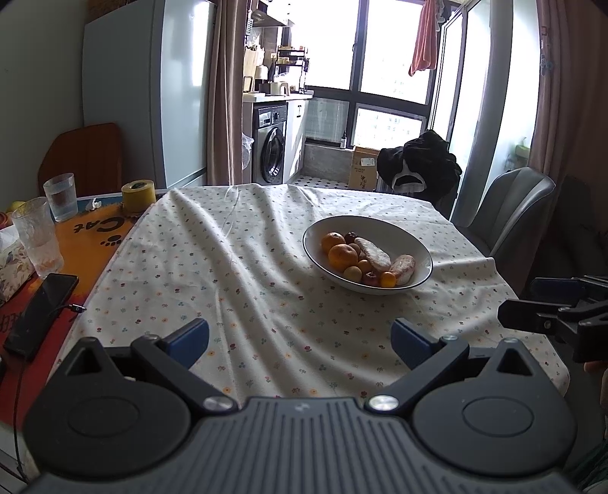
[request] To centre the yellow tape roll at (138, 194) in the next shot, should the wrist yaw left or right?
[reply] left
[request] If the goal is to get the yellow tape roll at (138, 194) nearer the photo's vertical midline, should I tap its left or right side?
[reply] left
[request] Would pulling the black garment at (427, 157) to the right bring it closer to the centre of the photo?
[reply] no
